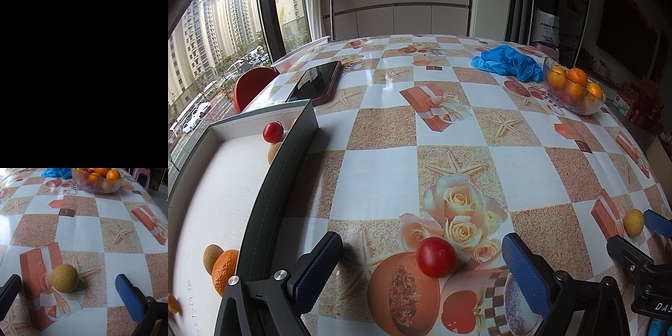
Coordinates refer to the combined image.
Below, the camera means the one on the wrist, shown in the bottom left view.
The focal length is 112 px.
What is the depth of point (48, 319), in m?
0.09
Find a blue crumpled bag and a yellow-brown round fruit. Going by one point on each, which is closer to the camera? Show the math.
Blue crumpled bag: pixel (58, 169), depth ≈ 26.1 cm
Yellow-brown round fruit: pixel (64, 278), depth ≈ 9.3 cm
Compare the depths: 9.3 < 26.1
Closer to the camera: yellow-brown round fruit
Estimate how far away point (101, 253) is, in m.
0.13
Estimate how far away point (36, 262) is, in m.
0.13
